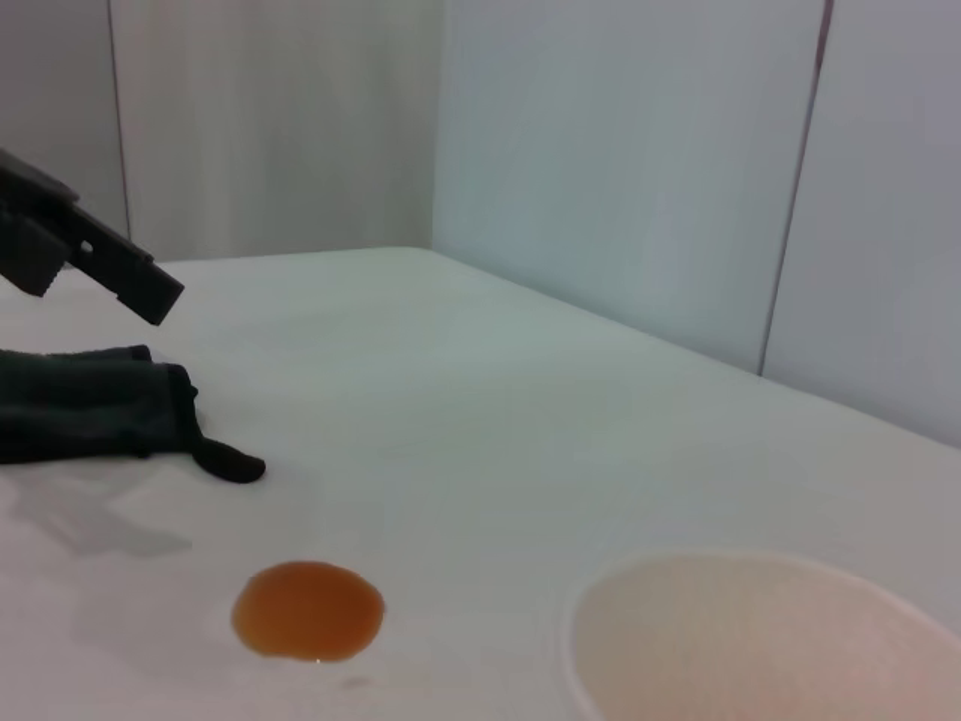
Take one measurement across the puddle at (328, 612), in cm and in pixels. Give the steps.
Physical size ≈ 4.7 cm
Edge pixels: (231, 612), (383, 612)
Apparent size = 383 − 231 = 152 px
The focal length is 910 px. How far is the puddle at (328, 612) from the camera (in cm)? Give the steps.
Depth = focal length × physical size / apparent size = 910 × 4.7 / 152 = 28.1 cm
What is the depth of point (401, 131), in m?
1.06
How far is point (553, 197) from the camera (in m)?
0.69
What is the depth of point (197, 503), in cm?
35.3
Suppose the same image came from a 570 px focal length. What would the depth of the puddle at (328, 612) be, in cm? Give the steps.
Depth = focal length × physical size / apparent size = 570 × 4.7 / 152 = 17.6 cm
